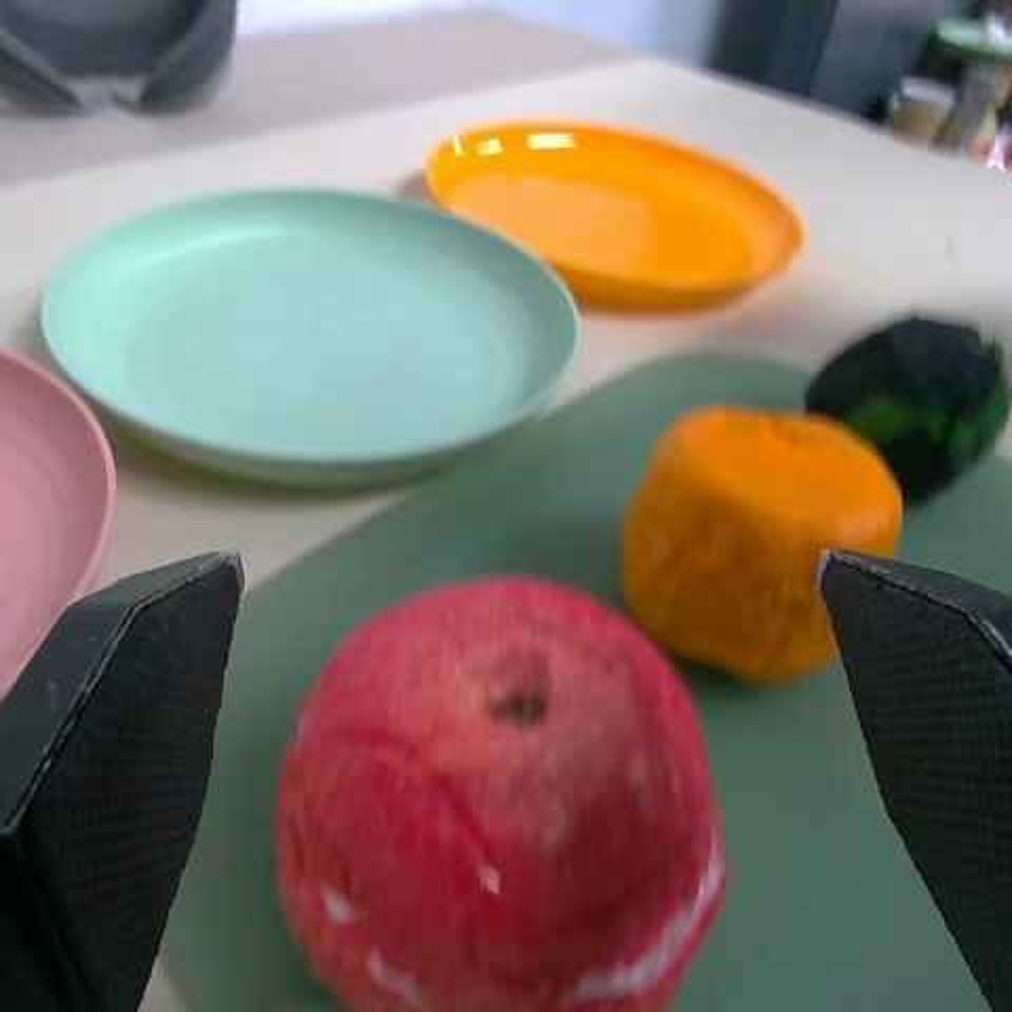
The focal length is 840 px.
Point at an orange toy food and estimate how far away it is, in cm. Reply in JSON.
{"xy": [747, 494], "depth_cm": 18.8}
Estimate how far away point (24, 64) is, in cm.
45.4
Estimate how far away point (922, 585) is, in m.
0.083
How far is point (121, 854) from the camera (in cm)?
6.8
